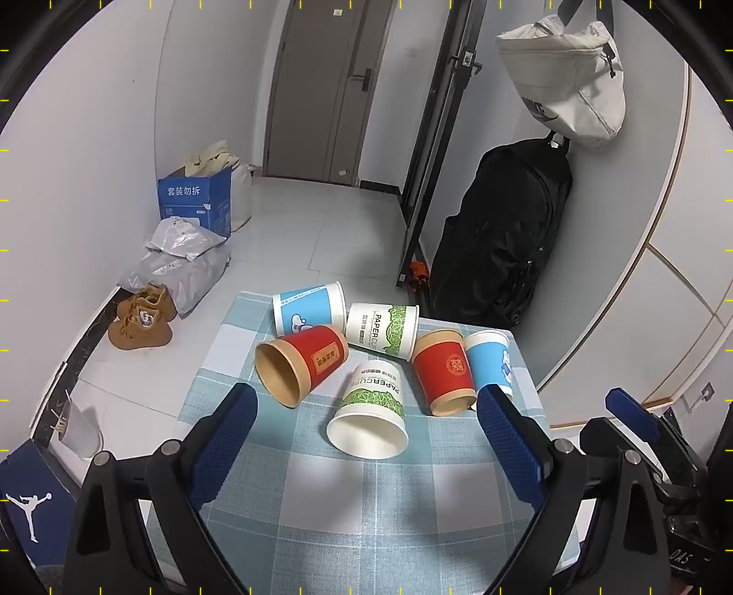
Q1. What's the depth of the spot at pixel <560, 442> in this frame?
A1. 6.6 centimetres

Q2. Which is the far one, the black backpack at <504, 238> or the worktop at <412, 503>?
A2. the black backpack

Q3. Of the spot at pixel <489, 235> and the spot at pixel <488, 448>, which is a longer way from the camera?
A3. the spot at pixel <489, 235>

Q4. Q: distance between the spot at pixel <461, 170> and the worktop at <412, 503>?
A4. 106.9 centimetres

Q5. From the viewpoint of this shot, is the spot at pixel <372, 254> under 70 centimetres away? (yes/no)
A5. no

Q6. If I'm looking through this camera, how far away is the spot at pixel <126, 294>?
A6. 75.9 centimetres

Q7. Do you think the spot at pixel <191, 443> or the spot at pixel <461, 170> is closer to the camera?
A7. the spot at pixel <191, 443>

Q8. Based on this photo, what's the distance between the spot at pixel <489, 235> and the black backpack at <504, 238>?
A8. 3.3 centimetres

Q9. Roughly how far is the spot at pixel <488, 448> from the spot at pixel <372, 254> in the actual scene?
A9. 120.7 centimetres

